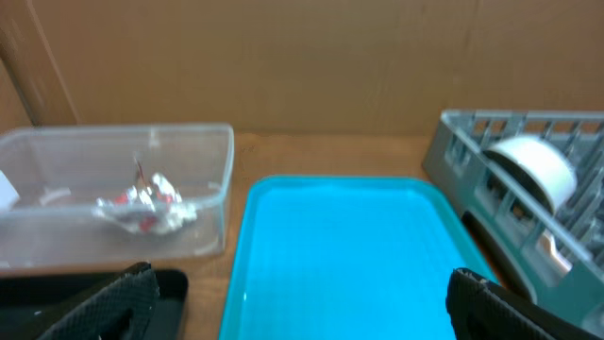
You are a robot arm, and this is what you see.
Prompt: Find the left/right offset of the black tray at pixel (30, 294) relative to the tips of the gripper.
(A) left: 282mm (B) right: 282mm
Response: (A) left: 282mm

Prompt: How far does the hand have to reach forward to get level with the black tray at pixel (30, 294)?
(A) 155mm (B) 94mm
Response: (A) 155mm

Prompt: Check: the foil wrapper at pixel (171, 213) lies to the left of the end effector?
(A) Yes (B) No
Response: (A) Yes

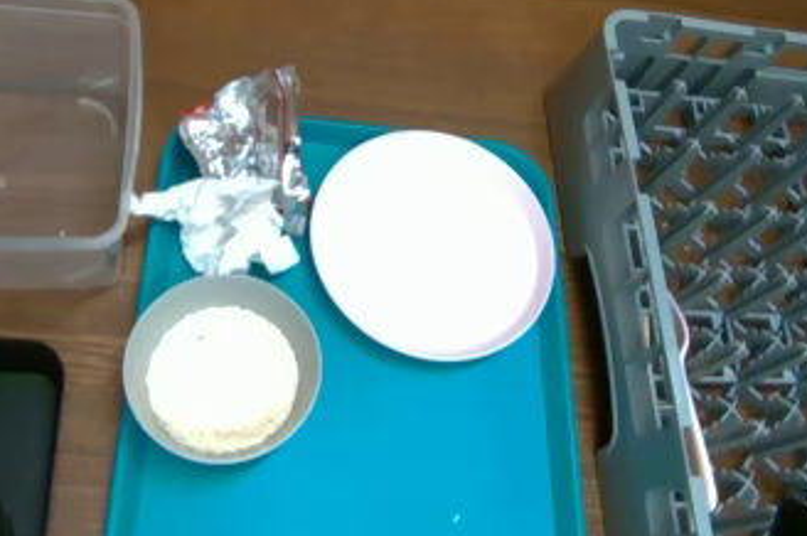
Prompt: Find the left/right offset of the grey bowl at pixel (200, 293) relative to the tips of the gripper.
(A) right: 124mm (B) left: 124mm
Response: (B) left: 124mm

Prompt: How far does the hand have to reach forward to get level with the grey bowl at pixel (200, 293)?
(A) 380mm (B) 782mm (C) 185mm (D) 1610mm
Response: (A) 380mm

